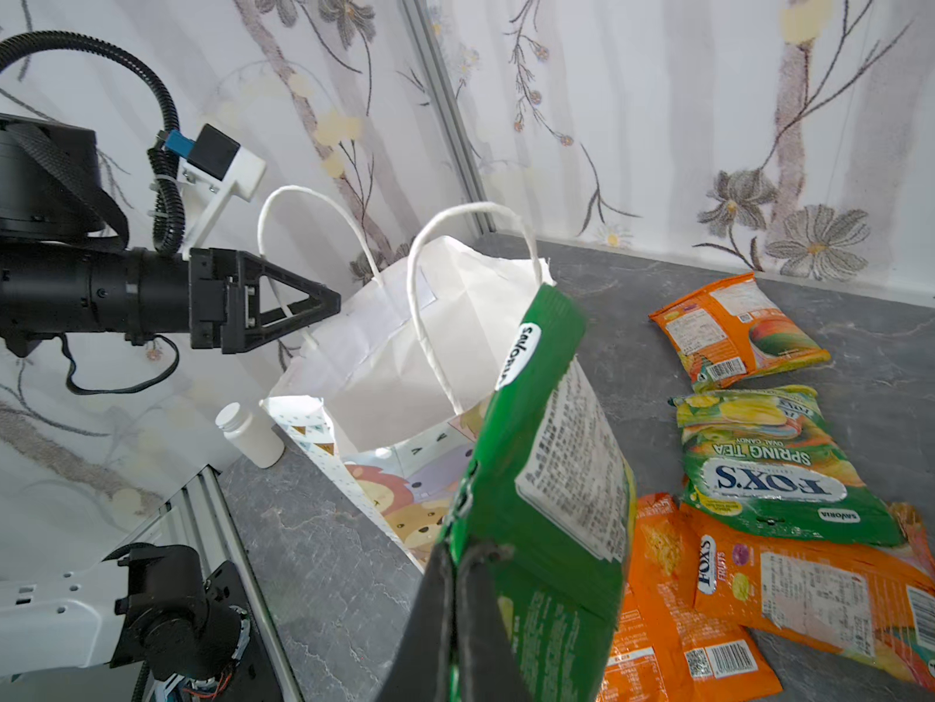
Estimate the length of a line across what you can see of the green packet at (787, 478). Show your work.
Physical size ≈ 14.2 cm
Opposite edges: (781, 387), (792, 538)
Apparent size = sqrt((792 - 781)^2 + (538 - 387)^2) = 151 px
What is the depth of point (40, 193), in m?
0.23
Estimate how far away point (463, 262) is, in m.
0.36
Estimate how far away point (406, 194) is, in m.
0.81
